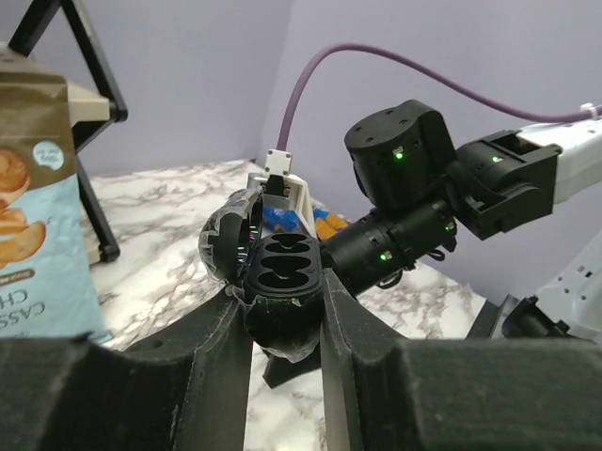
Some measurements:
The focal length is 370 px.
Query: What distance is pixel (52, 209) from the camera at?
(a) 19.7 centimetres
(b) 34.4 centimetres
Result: b
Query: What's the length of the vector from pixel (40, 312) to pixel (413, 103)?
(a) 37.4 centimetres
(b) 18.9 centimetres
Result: a
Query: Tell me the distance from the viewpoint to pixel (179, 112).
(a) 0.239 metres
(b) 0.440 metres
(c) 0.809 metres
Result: c
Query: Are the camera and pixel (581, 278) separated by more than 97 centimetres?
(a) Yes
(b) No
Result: b
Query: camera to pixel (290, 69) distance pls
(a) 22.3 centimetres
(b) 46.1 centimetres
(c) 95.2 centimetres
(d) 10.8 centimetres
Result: c
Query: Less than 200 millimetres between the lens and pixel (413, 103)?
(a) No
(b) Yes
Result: a
